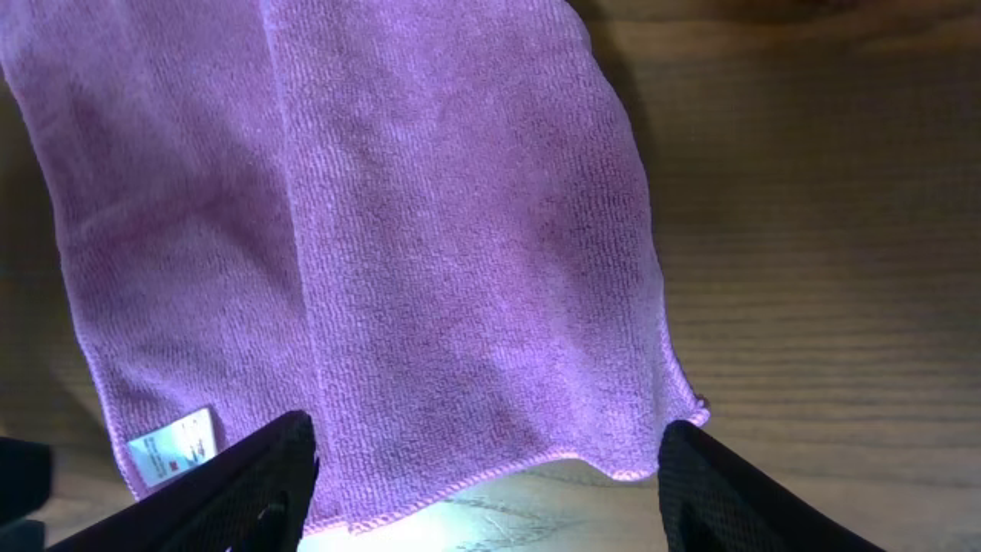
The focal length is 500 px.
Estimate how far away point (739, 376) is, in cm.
18.9
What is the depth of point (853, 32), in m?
0.191
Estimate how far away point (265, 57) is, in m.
0.205
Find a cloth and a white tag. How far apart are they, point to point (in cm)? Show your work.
Cloth: pixel (345, 170), depth ≈ 17.8 cm
White tag: pixel (172, 450), depth ≈ 20.3 cm
Gap across the image ≈ 13.5 cm
Depth gap = 20.3 - 17.8 = 2.5 cm
Distance = √(gap across the image² + depth gap²) = √(13.5² + 2.5²) = 13.7 cm
